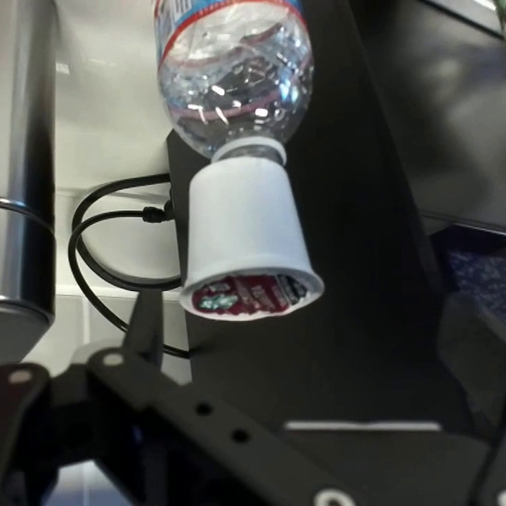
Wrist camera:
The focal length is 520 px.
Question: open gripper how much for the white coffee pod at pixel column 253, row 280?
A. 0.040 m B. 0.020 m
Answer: A

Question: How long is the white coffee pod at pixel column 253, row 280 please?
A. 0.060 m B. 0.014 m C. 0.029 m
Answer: A

